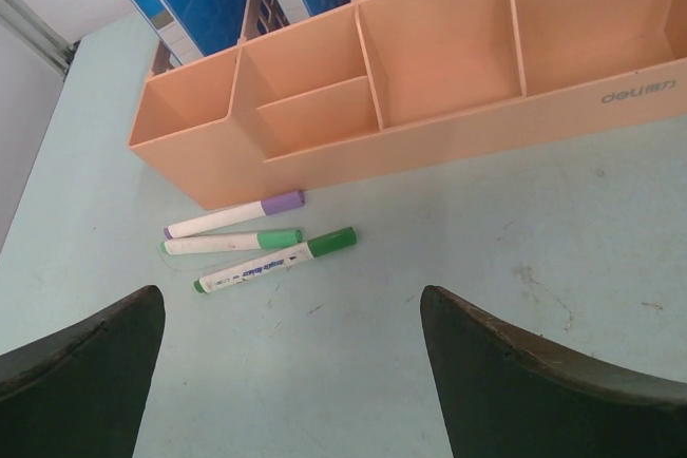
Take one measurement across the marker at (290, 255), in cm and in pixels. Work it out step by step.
Physical span ≈ 12.2 cm
Edges: (195, 288), (355, 234)
Span in pixels = √((355 − 195)² + (288 − 234)²) = 169 px
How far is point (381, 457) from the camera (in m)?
0.236
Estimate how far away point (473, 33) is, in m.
0.271
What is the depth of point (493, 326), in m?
0.105
